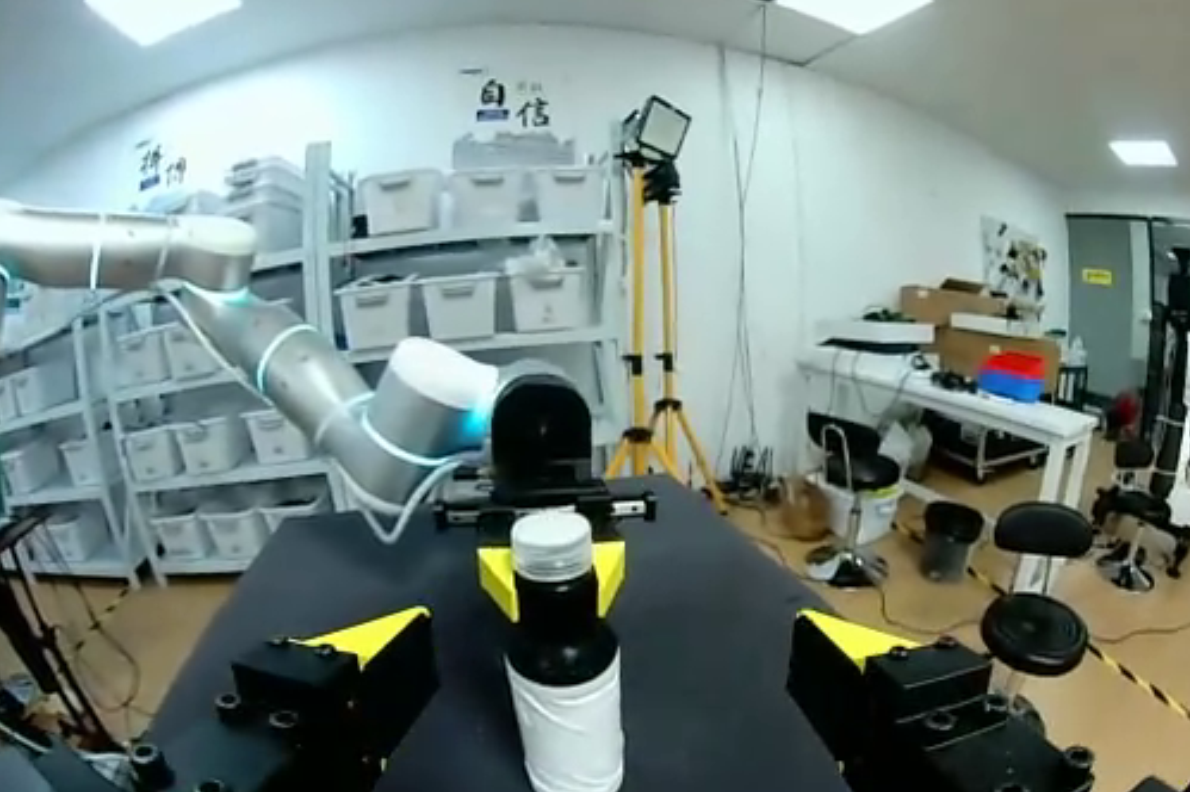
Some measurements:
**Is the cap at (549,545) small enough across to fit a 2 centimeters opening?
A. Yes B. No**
B

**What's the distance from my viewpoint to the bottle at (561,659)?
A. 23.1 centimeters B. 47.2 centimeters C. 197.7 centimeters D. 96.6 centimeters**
A

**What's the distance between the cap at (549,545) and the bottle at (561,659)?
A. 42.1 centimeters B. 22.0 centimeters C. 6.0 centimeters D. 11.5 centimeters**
C

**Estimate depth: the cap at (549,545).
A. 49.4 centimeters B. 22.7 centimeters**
B

